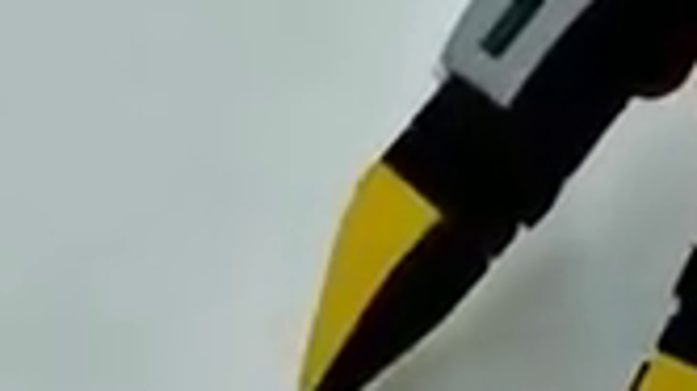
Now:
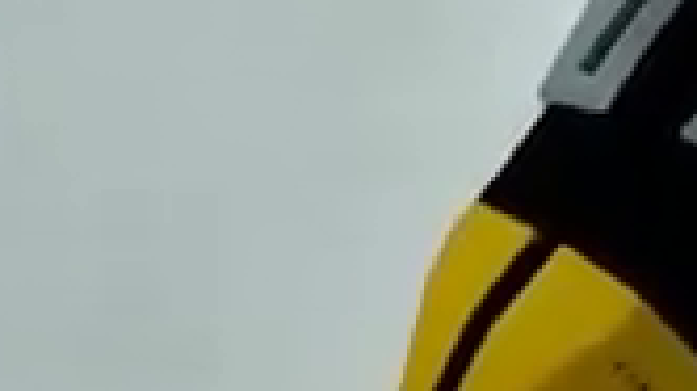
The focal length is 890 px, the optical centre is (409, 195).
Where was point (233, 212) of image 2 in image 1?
[177, 205]
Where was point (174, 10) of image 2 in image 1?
[105, 12]
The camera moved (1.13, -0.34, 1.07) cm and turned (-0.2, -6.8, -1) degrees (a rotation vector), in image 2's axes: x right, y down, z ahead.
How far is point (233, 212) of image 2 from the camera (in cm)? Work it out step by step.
In image 1: (177, 205)
Lens distortion: small
With the camera's turn undone = (177, 205) rotated by (0.2, 6.8, 1) degrees = (287, 199)
Parallax in x = 287 - 233 = 54 px
Pixels from centre = 287 - 409 = -122 px
Depth = (focal length · move right - pixels from centre · move ahead) / parallax = (890 · 1.13 - (-122) · 1.07) / 54 = (1005.7 - (-130.54)) / 54 = 1136.24 / 54 = 21.0 cm
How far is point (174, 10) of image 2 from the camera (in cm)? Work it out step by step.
In image 1: (105, 12)
Lens distortion: too large to triangulate
Estimated depth ≈ 29.9 cm
